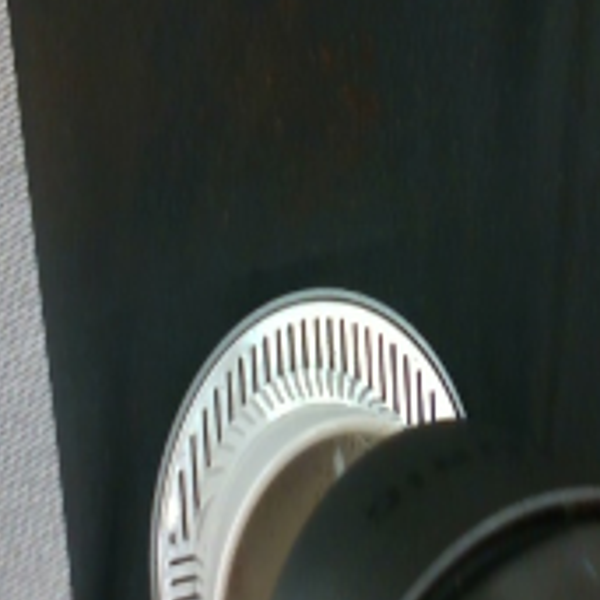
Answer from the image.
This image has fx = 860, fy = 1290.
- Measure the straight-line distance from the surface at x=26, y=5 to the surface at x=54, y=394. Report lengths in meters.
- Measured point to point, the surface at x=26, y=5 and the surface at x=54, y=394 are 0.114 meters apart.
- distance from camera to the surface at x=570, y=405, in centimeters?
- The z-distance from the camera to the surface at x=570, y=405 is 42.8 centimeters.
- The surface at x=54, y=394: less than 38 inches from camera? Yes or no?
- Yes.
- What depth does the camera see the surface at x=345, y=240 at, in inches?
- The surface at x=345, y=240 appears at a camera distance of 16.1 inches.
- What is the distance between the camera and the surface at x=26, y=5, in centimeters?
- The surface at x=26, y=5 sits 38.5 centimeters from the camera.
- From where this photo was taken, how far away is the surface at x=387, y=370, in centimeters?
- The range from the camera to the surface at x=387, y=370 is 38.6 centimeters.
